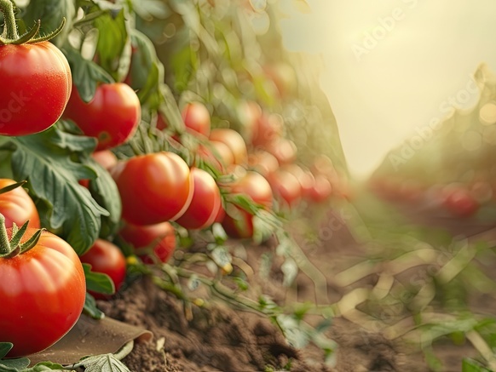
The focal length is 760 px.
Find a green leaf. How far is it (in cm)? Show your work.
Location: (60, 185)
Opposite edges: (37, 134), (87, 248)
Apparent size = sqrt((87 - 37)^2 + (248 - 134)^2) = 124 px
Real size: about 9.2 cm
Distance from the camera = focal length * real size / apparent size = 760 * 9.2 / 124 = 56.4 cm
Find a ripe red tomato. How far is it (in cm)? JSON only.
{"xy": [20, 294], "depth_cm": 43.7}
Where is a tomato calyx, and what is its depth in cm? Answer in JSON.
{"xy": [11, 33], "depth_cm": 44.8}
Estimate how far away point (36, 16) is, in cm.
57.7
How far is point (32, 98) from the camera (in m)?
0.441
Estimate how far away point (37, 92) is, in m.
0.441
